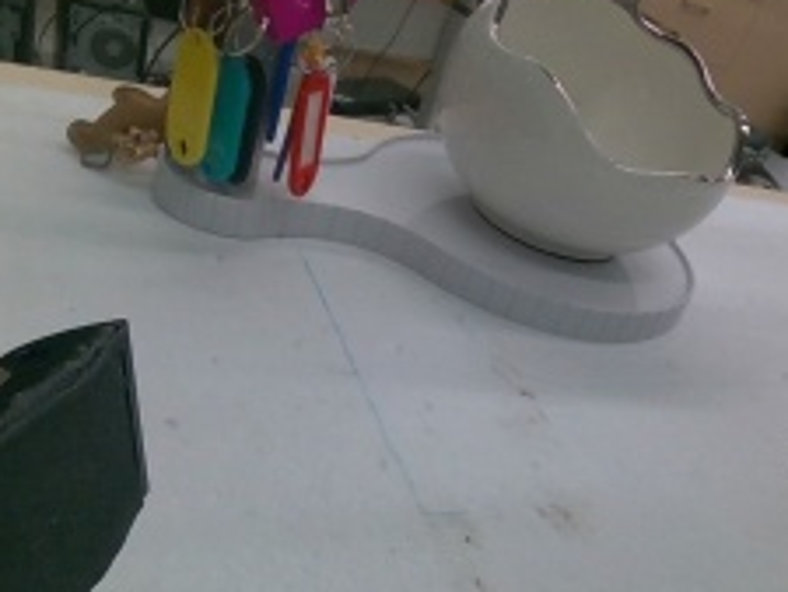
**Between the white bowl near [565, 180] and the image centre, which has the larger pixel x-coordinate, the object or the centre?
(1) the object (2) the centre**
1

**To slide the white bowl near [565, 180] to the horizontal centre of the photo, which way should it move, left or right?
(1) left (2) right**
1

